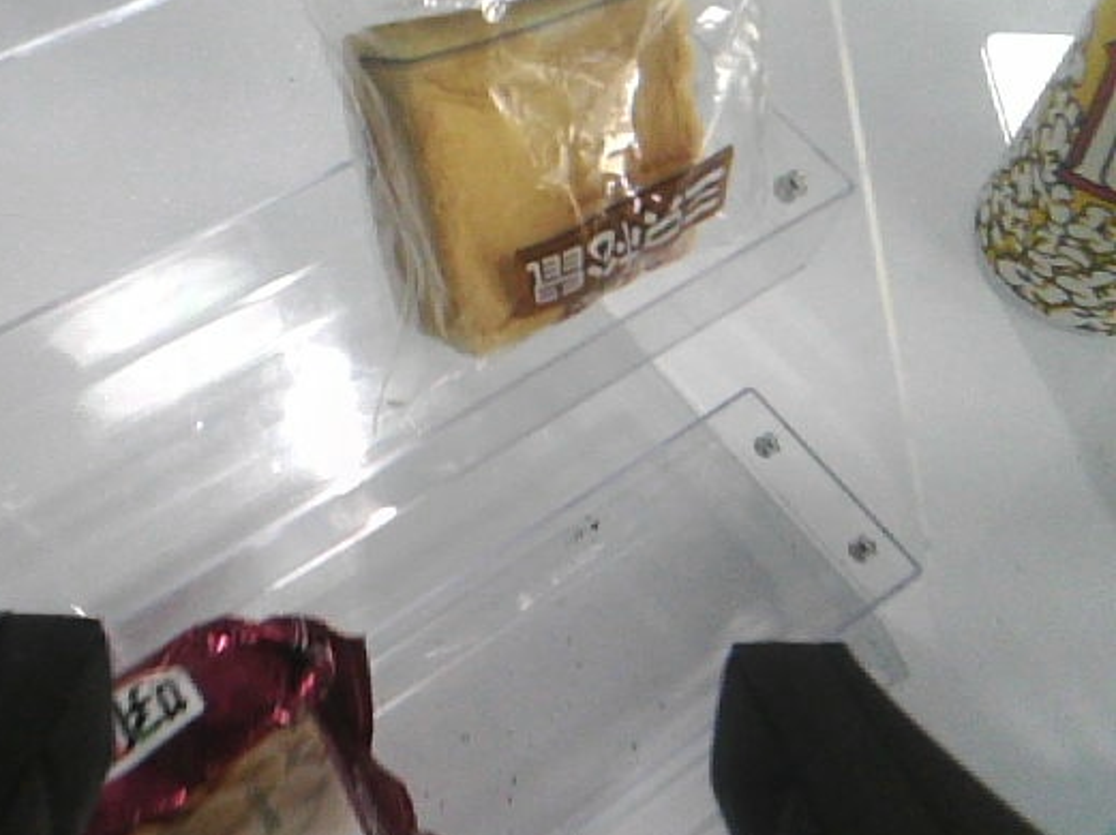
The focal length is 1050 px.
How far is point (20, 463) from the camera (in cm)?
36.4
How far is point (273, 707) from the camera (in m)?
0.204
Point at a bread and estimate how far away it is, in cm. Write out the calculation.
Location: (519, 123)
Edges: (373, 199), (702, 140)
Apparent size = sqrt((702 - 373)^2 + (199 - 140)^2) = 334 px
True size: about 7.6 cm
Distance from the camera = focal length * true size / apparent size = 1050 * 7.6 / 334 = 23.9 cm
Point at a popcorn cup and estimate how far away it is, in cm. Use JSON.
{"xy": [1046, 208], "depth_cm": 37.7}
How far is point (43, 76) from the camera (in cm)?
44.8
